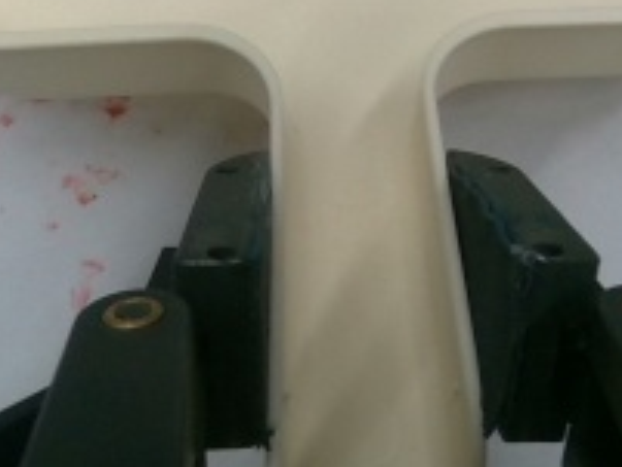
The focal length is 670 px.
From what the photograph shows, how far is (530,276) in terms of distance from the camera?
0.08 meters

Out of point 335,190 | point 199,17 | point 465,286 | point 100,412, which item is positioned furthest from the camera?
point 199,17

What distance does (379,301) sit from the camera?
0.343 ft

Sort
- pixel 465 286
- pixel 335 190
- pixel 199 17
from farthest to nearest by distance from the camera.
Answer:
1. pixel 199 17
2. pixel 335 190
3. pixel 465 286

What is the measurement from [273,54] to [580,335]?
0.08m

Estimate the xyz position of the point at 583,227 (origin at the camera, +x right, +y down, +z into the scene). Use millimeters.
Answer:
(58, -1, 141)

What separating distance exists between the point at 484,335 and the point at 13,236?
0.350 ft

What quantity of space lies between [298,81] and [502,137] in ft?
0.16

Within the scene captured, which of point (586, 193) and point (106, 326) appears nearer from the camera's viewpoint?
point (106, 326)

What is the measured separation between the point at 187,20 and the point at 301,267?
60mm

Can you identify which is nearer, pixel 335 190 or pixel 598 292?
pixel 598 292

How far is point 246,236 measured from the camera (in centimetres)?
8.0

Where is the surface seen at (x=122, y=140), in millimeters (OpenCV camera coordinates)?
(-42, -20, 149)

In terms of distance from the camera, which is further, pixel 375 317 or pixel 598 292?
pixel 375 317

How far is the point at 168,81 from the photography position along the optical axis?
0.12 meters

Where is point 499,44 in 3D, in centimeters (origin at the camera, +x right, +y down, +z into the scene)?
(3.1, -3.1, 11.1)

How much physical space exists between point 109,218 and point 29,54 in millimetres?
48

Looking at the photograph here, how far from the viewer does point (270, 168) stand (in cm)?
10.1

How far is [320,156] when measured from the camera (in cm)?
12.0

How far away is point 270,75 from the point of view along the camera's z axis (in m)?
0.11

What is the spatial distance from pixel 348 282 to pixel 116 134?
0.07 m

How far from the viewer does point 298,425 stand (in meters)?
0.10

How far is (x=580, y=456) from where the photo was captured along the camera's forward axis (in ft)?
0.25
